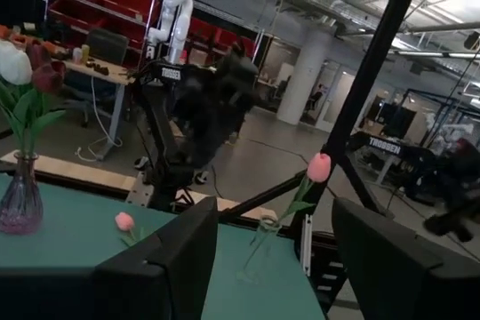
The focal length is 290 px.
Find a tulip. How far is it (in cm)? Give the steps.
Location: (320, 163)
Endpoints: (315, 182), (322, 154)
Span in pixels = sqrt((322 - 315)^2 + (182 - 154)^2) = 29 px
Physical span: about 4.6 cm
Distance from the camera = focal length * physical span / span in pixels = 290 * 4.6 / 29 = 46.0 cm
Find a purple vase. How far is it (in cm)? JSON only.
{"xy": [20, 208], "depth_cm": 50.6}
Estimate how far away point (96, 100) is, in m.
3.162
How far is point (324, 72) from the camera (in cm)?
558.7
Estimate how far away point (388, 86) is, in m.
5.337
